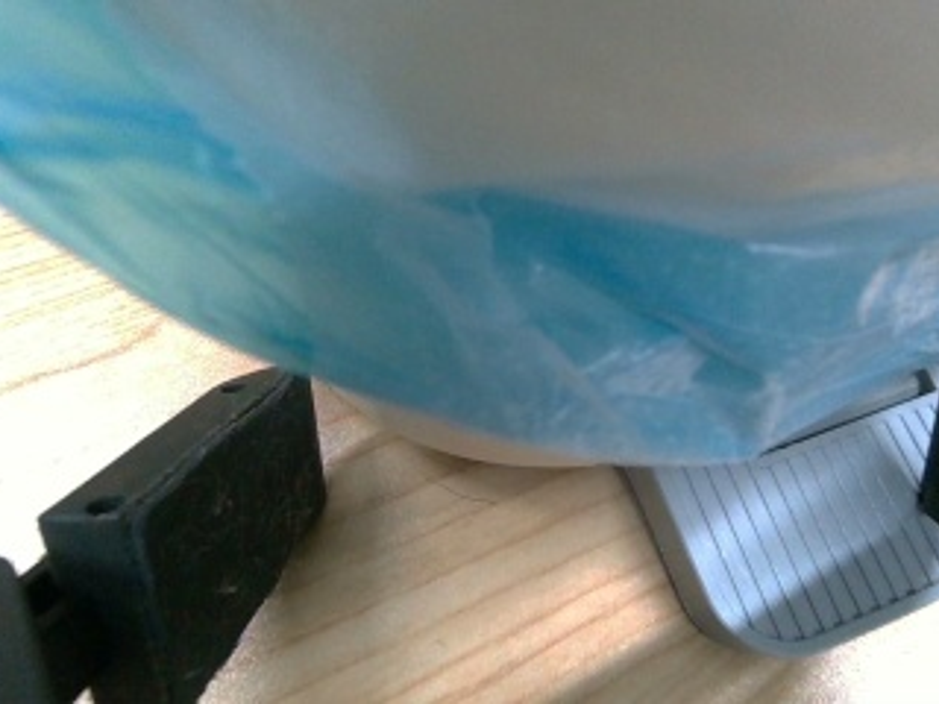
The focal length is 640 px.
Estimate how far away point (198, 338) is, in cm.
10.9
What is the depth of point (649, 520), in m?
0.10
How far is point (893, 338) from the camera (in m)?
0.09
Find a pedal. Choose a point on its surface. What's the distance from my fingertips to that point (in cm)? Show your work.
Where the fingertips would meet: pixel (609, 394), depth ≈ 11.4 cm
Pedal: pixel (811, 535), depth ≈ 9.3 cm
Ahead = object depth − fingertip depth = 9.3 − 11.4 = -2.1 cm
Right of the fingertips ≈ 2.8 cm
Down from the fingertips ≈ 1.9 cm
Distance = √(ahead² + right² + down²) = √((-2.1)² + 2.8² + 1.9²) = 4.0 cm
